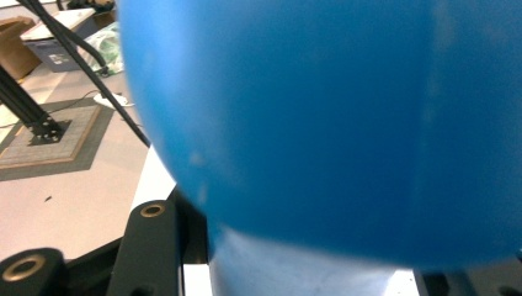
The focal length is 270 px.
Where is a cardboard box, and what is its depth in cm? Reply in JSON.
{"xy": [19, 59], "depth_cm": 186.7}
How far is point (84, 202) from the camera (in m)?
1.174
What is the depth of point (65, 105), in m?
1.661
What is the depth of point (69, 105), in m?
1.657
